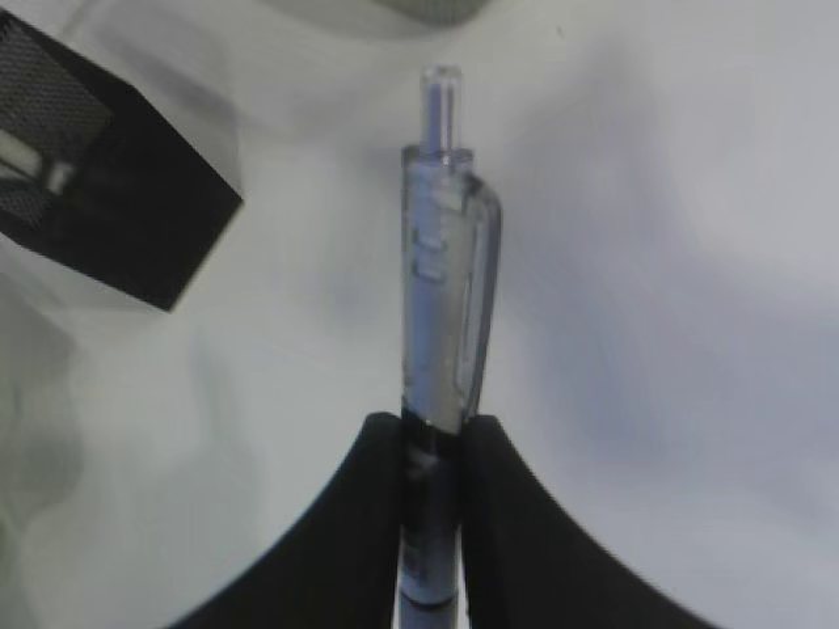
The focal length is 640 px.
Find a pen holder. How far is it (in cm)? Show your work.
Position in the image: (112, 197)
Opposite edges: (34, 250), (132, 87)
Size in pixels = √((132 - 34)² + (250 - 87)²) = 190 px
Physical size ≈ 7.2 cm
Distance = focal length · physical size / size in pixels = 640 · 7.2 / 190 = 24.3 cm
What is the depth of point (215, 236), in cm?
33.1
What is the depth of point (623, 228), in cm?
32.9
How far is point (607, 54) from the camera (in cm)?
35.4
